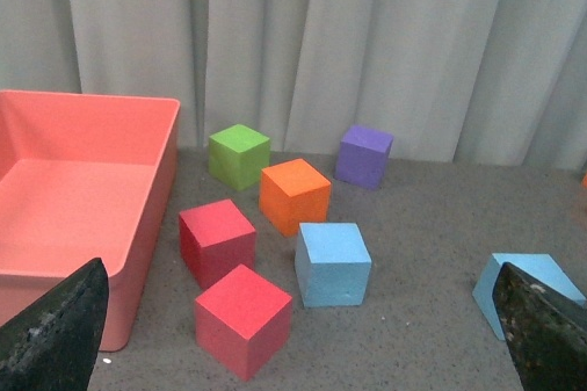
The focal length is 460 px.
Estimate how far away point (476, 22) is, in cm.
61.1
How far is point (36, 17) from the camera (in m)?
0.62
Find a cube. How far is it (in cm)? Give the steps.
Position in the image: (244, 312)
Edges: (210, 351), (275, 286)
Span in the image = √((275 - 210)² + (351 - 286)²) = 92 px
True span ≈ 8.0 cm
Depth = focal length × true span / span in the image = 460 × 8.0 / 92 = 40.0 cm
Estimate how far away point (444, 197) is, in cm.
64.7
